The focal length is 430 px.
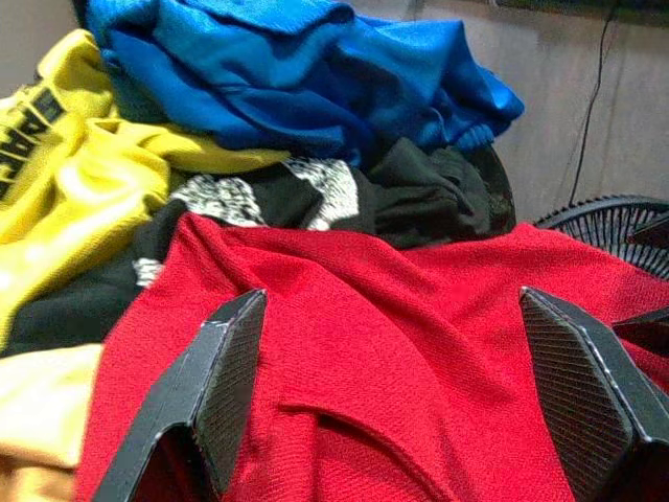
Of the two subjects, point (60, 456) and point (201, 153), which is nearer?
point (60, 456)

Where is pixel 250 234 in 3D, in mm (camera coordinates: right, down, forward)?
(-44, -8, 206)

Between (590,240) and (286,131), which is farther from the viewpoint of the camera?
(590,240)

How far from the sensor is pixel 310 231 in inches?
8.35

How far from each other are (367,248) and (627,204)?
16.25 inches

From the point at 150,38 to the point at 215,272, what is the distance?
135 millimetres

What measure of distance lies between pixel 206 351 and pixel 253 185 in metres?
0.172

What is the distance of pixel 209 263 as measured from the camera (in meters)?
0.187

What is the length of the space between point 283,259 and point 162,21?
136mm

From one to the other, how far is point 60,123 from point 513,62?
1091 millimetres

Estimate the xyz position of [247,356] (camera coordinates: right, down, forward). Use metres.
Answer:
(-0.020, 0.022, 0.091)

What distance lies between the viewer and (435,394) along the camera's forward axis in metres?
0.148

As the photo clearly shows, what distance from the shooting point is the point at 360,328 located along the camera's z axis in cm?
16.0

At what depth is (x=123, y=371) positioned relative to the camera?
0.136 meters

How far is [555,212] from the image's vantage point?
52.6 cm

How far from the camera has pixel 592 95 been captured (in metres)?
0.788

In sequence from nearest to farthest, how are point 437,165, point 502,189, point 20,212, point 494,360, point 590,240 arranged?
point 494,360 → point 20,212 → point 437,165 → point 502,189 → point 590,240

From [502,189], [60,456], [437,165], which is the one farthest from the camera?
[502,189]

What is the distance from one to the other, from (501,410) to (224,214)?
0.156m

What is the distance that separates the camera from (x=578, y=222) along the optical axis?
1.635 ft

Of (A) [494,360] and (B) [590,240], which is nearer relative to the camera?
(A) [494,360]

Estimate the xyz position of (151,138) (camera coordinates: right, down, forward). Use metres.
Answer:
(-0.100, -0.058, 0.222)

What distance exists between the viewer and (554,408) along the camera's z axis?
8.9cm
